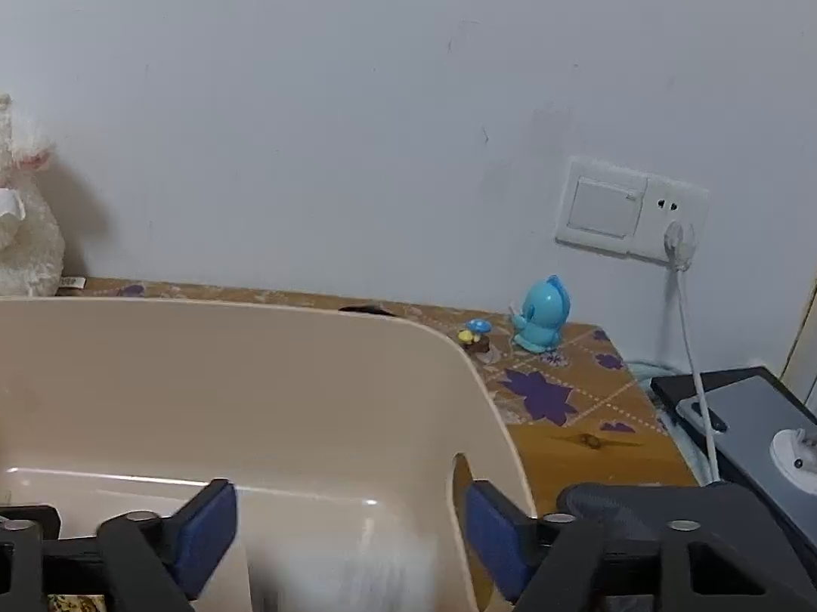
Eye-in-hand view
Prompt: Moving the beige plastic bin seen at (99,409) horizontally to reach the blue figurine: right or left?
Response: right

Prompt: Which is it for the blue figurine to reach the beige plastic bin seen at (99,409): farther from the camera, or closer to it?
Response: closer

Prompt: Direction in the image for moving the beige plastic bin seen at (99,409) to the blue figurine? Answer up or down.
Response: up

Prompt: Based on the photo, is the blue figurine too wide to grip with fingers that open to 0.027 m?
Response: yes

